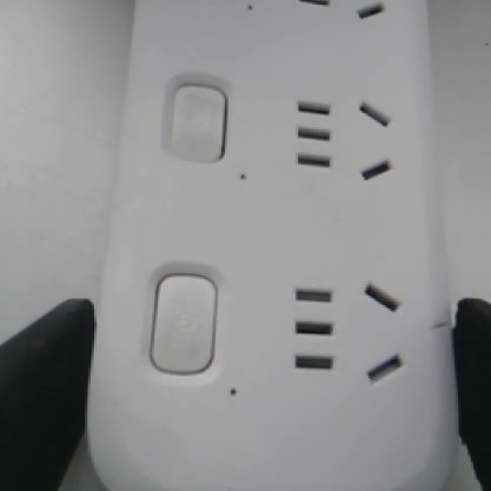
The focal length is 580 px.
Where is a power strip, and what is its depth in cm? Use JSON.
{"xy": [271, 380], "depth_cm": 10.8}
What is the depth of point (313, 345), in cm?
11.1
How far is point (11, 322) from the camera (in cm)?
12.5
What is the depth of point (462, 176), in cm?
16.1
